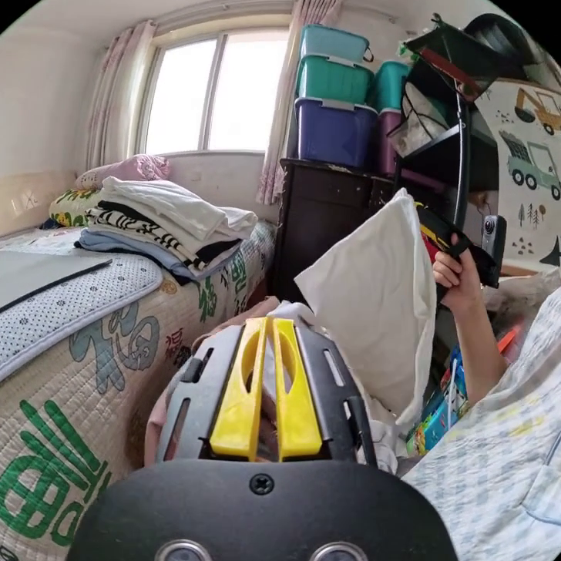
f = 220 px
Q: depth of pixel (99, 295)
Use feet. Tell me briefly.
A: Roughly 1.2 feet.
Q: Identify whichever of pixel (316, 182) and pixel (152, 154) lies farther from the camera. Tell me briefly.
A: Pixel (152, 154) is deeper.
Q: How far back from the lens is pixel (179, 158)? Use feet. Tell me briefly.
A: It's roughly 7.8 feet from the lens.
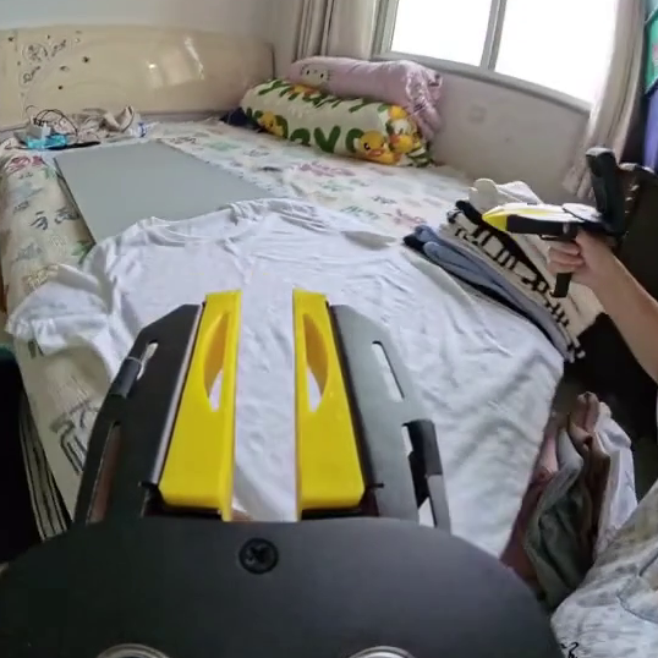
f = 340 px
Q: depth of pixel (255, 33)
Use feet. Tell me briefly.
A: Roughly 8.9 feet.
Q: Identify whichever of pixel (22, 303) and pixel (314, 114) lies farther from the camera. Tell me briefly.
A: Pixel (314, 114) is deeper.
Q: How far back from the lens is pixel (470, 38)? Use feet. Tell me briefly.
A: It's roughly 7.2 feet from the lens.
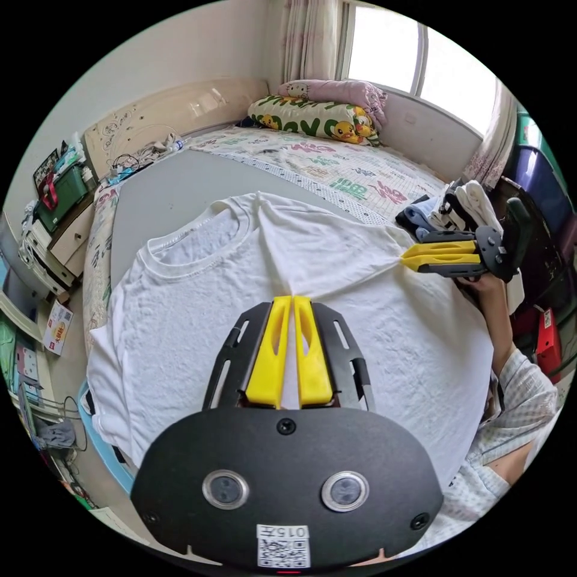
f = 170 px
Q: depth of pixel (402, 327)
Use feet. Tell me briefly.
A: Roughly 0.9 feet.
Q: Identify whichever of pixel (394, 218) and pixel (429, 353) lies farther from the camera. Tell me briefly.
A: Pixel (394, 218) is deeper.
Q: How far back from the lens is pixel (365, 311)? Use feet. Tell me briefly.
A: It's roughly 0.9 feet from the lens.
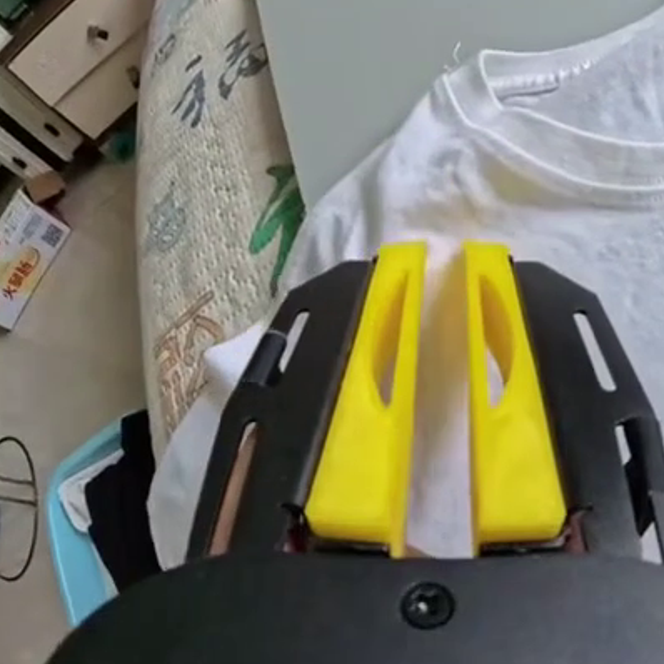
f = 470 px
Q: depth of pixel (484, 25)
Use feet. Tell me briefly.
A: Roughly 1.1 feet.
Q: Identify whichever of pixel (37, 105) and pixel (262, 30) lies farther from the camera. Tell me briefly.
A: Pixel (37, 105) is deeper.
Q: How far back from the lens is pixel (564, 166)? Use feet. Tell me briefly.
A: It's roughly 0.8 feet from the lens.
